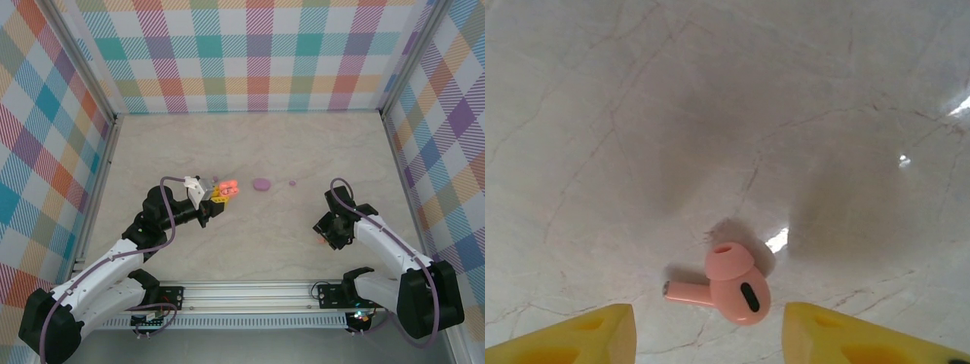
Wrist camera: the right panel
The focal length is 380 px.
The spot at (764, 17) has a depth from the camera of 8.1 cm.
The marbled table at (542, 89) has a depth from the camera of 9.6 cm.
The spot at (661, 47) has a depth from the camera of 8.7 cm.
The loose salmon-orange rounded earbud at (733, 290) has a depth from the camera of 10.2 cm.
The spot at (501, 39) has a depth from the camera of 9.2 cm.
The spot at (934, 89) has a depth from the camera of 8.2 cm.
